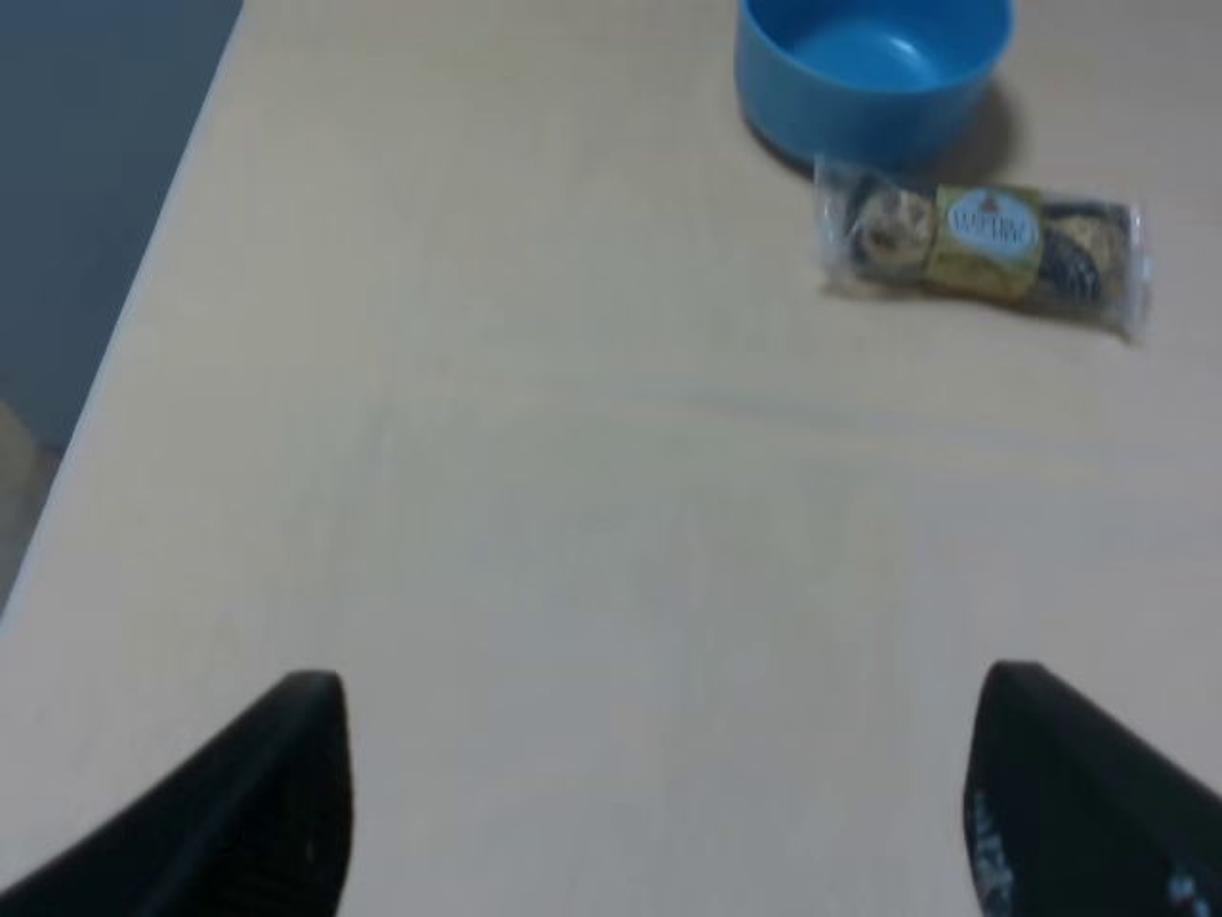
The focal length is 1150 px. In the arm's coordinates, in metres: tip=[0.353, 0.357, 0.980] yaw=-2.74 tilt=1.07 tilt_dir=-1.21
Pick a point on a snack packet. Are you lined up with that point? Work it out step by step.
Snack packet: pixel (982, 237)
Going straight down, the gripper lands: below the image
Offset right in the image ~ 0.138 m
Offset up in the image ~ 0.267 m
Image right, in the arm's axes = (cos(yaw), sin(yaw)) = (cos(-2.74), sin(-2.74)) = (-0.920, -0.391)
Image up, in the arm's axes = (-sin(yaw), cos(yaw)) = (0.391, -0.920)
Move = offset right * image right + offset up * image up = 0.138 * (-0.920, -0.391) + 0.267 * (0.391, -0.920) = (-0.023, -0.300) m
New position = tip + move = (0.353, 0.357) + (-0.023, -0.300) = (0.330, 0.057) m
Distance to move = sqrt((-0.023)**2 + (-0.300)**2) = 0.301 m
Lined up (within 0.02 m)? 0.301 >= 0.02, so no
